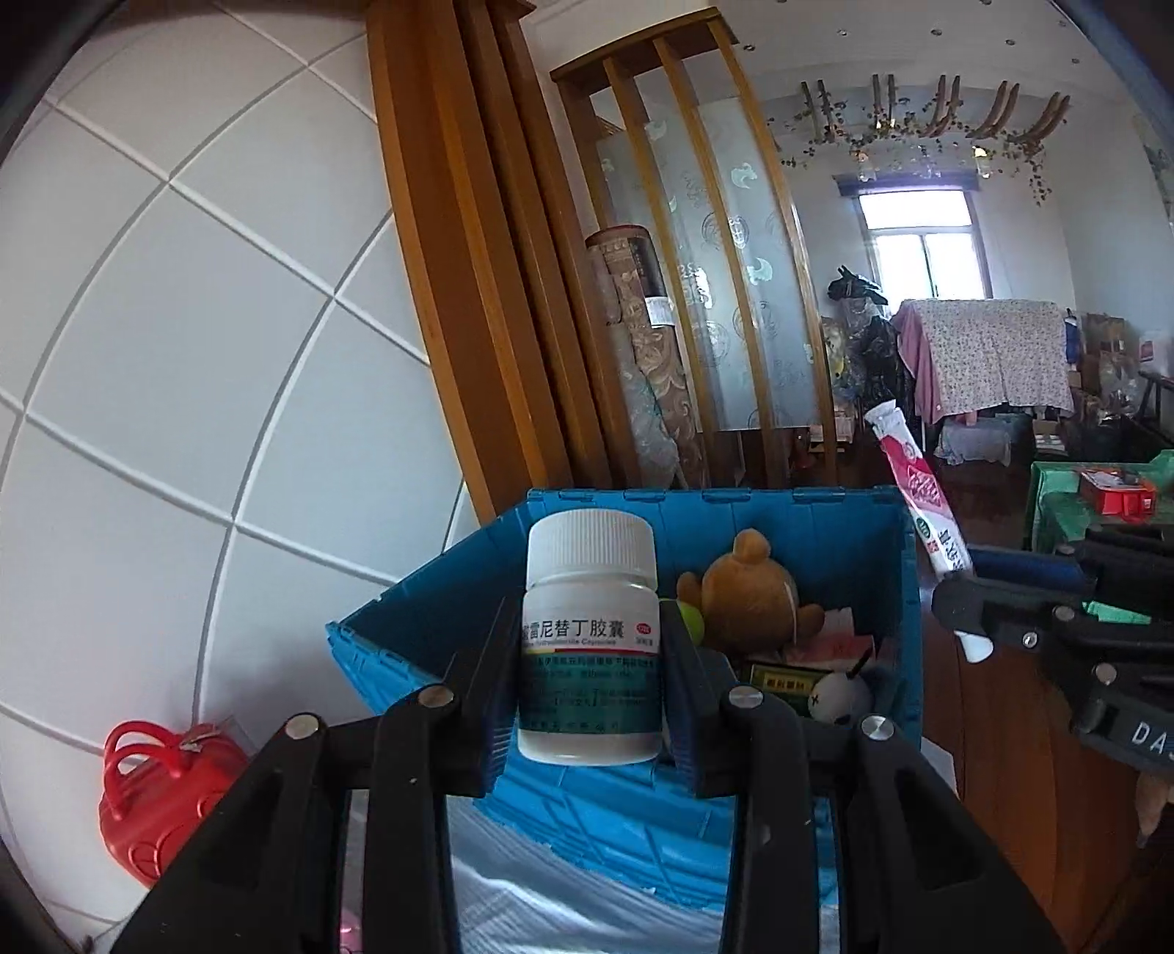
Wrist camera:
Report the point-to-point distance between the tube at pixel (920, 505) and the blue crate at pixel (806, 514). No need to be exact. Tell me briefly.
Roughly 405 mm.
will need to grip the white pill bottle at pixel (589, 639), how wide is it
No need to be exact. Tell me briefly.
32 mm or so.
Which one's further back, the tube at pixel (920, 505) or the white pill bottle at pixel (589, 639)? Tell me briefly.
The tube.
Depth of the blue crate at pixel (806, 514) from the viewer? No need to be exact. Tell me briefly.
Roughly 487 mm.
